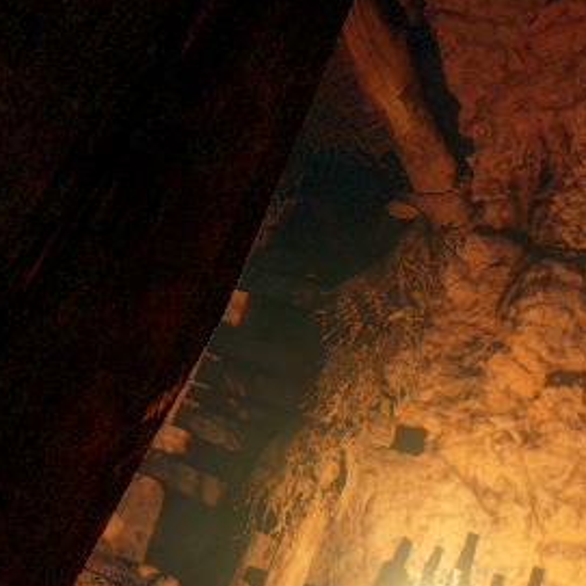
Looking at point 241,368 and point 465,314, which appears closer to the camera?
point 465,314

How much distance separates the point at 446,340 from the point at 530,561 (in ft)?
5.91

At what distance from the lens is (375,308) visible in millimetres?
5684

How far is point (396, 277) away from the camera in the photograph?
5777 mm

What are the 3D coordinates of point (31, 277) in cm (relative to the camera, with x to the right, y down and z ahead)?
(-36, -2, 90)

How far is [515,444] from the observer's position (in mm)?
5435

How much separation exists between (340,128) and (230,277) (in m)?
5.77

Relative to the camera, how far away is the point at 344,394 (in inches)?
218

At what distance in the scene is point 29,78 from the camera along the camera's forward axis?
0.89 metres

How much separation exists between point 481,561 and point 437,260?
2402 millimetres

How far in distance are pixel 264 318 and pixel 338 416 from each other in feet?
5.86

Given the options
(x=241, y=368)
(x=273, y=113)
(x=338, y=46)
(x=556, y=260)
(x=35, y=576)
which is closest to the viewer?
(x=35, y=576)

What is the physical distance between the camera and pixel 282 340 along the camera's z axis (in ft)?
22.3

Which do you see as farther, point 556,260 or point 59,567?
point 556,260

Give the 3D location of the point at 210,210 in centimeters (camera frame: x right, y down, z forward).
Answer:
(-11, -10, 89)

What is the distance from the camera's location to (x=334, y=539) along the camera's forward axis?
600 cm

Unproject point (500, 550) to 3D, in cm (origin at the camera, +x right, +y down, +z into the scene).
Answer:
(155, 197, 539)

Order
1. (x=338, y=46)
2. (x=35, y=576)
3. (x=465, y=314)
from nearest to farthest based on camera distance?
(x=35, y=576) < (x=338, y=46) < (x=465, y=314)

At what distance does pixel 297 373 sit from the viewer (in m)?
6.24

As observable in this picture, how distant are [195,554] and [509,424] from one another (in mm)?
2996

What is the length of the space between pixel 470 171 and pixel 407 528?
9.39 ft

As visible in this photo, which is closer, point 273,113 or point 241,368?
point 273,113

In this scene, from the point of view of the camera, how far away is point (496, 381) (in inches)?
217
